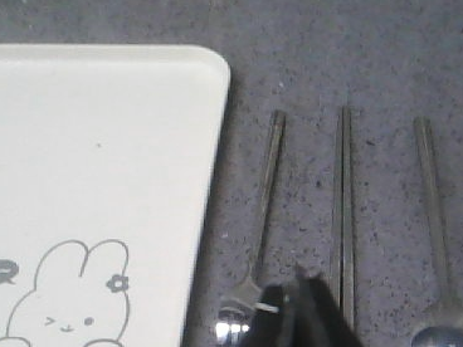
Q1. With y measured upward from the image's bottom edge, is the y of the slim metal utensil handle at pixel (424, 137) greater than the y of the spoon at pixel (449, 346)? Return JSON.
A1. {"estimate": "yes"}

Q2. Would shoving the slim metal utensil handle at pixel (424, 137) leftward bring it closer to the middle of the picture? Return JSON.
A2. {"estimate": "yes"}

